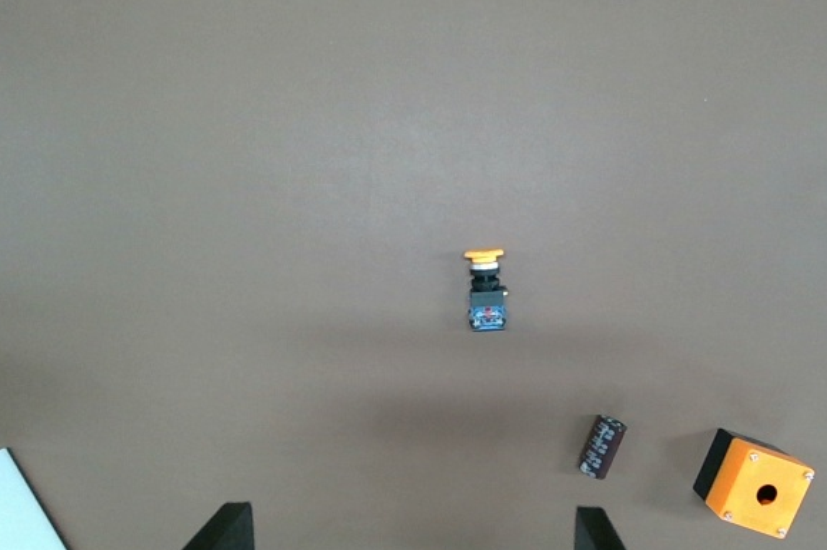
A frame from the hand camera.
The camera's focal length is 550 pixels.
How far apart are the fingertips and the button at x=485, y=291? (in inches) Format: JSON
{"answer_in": 15}

